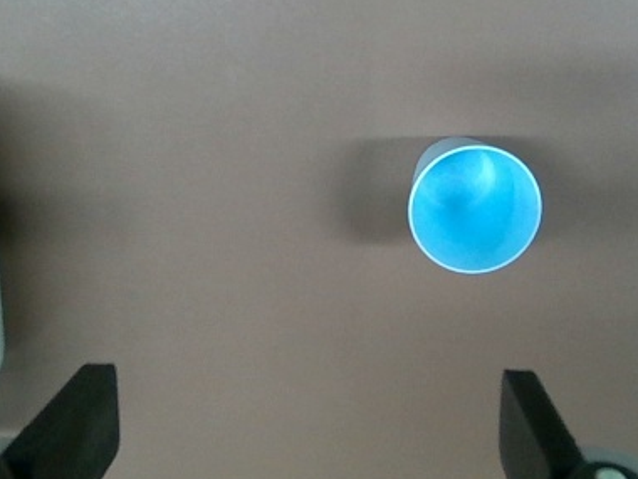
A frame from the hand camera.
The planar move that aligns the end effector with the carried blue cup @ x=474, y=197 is 96mm right and 9mm up.
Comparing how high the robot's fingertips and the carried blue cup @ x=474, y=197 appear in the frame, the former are lower.
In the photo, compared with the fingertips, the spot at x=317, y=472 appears lower.
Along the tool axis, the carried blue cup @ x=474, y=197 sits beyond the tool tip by 295mm.
